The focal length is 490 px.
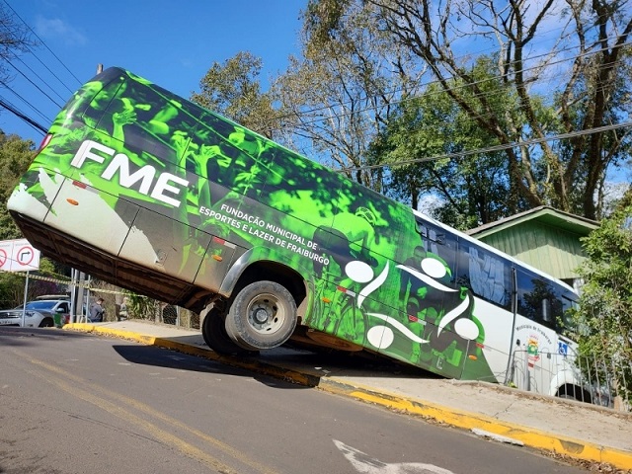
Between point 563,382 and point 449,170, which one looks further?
point 449,170

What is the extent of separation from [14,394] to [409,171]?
66.1 ft

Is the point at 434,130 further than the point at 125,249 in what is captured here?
Yes

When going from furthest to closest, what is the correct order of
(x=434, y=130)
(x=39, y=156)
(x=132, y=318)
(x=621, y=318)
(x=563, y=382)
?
(x=434, y=130), (x=132, y=318), (x=563, y=382), (x=621, y=318), (x=39, y=156)

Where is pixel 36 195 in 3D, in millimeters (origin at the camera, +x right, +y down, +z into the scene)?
(-3338, -500, 5895)

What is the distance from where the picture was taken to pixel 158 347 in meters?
10.5

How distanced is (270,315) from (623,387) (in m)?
5.25

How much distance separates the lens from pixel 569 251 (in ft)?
50.2

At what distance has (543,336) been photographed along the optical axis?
9055 millimetres

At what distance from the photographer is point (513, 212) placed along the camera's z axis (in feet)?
81.4

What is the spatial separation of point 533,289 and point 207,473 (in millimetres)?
7273

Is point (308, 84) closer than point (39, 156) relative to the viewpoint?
No

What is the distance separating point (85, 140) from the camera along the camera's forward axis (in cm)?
609

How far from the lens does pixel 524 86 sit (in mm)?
18656

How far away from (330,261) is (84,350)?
502cm

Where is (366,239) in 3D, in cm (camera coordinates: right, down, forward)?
(79, 4, 764)

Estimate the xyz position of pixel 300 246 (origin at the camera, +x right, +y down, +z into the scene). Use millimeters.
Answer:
(-219, 135, 7090)

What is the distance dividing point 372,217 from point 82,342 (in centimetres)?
680

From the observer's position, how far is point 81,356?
8062 mm

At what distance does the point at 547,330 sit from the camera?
9.13 meters

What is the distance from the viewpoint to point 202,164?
21.9 feet

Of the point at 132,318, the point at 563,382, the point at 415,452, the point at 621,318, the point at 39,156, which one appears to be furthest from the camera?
the point at 132,318

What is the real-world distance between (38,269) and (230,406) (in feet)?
41.3
